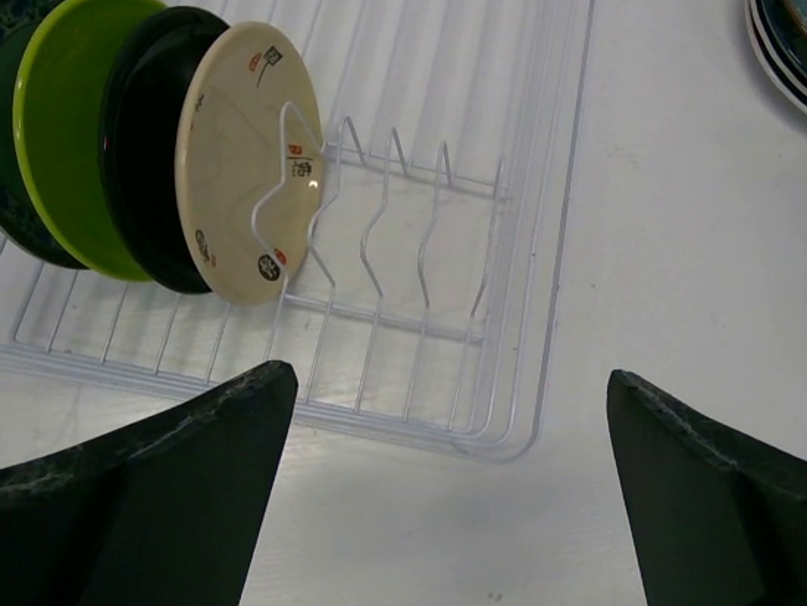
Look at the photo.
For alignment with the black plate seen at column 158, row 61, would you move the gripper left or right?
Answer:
left
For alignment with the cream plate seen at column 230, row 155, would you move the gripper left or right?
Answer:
left
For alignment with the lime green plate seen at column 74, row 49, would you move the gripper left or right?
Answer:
left
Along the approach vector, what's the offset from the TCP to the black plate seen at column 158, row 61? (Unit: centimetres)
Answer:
18.2 cm
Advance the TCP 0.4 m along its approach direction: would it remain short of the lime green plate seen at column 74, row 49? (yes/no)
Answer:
no
